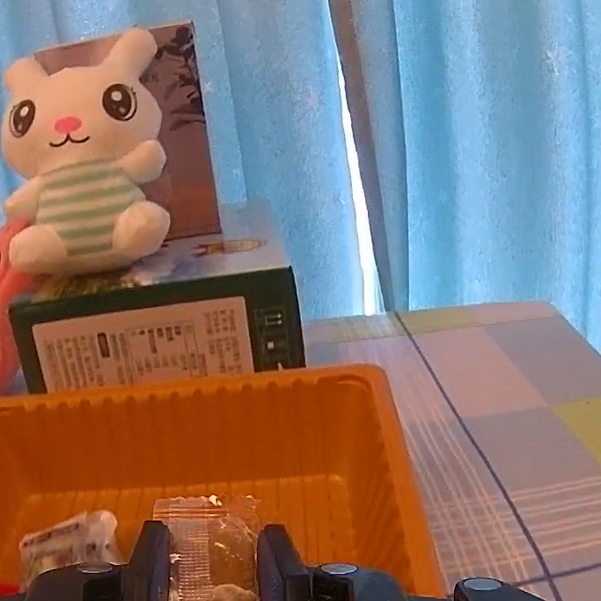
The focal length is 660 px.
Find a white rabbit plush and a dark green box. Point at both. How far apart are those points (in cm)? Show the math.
White rabbit plush: pixel (80, 128), depth ≈ 43.9 cm
Dark green box: pixel (212, 304), depth ≈ 44.9 cm
Difference across the image ≈ 15.8 cm
Depth difference = 44.9 - 43.9 = 1.0 cm
Straight-line distance = √(difference across the image² + depth difference²) = √(15.8² + 1.0²) = 15.8 cm
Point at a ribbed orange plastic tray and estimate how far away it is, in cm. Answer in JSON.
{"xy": [310, 443], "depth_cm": 41.1}
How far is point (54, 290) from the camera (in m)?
0.465
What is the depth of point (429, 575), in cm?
25.4
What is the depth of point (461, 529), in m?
0.365
